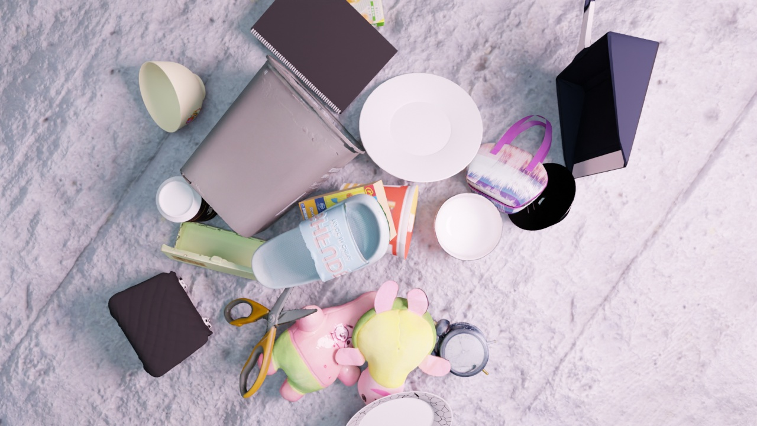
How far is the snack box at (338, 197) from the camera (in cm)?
83.3
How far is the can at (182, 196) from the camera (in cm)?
89.4
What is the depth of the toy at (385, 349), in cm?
89.2
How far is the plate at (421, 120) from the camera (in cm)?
92.2
